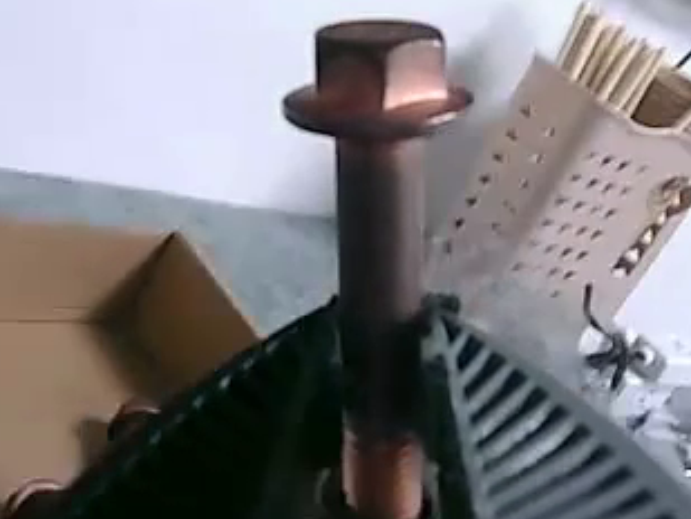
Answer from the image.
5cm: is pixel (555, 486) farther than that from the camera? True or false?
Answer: true
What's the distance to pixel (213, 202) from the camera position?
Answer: 62.7cm
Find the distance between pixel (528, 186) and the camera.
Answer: 61.5cm
